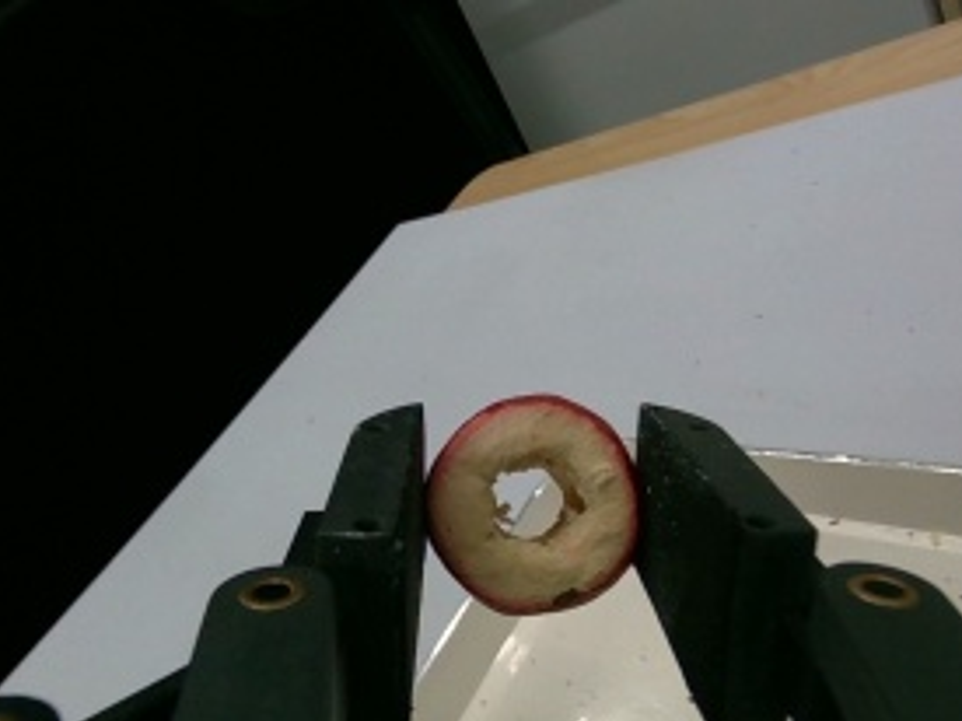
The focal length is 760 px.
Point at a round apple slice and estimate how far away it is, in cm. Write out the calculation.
Position in the image: (543, 572)
Edge pixels: (514, 397), (549, 611)
Apparent size = √((549 − 514)² + (611 − 397)²) = 217 px
Physical size ≈ 2.3 cm
Distance from the camera = focal length × physical size ÷ apparent size = 760 × 2.3 ÷ 217 = 8.1 cm
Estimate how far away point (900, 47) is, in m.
0.382
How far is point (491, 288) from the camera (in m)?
0.431
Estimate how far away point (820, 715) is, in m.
0.067
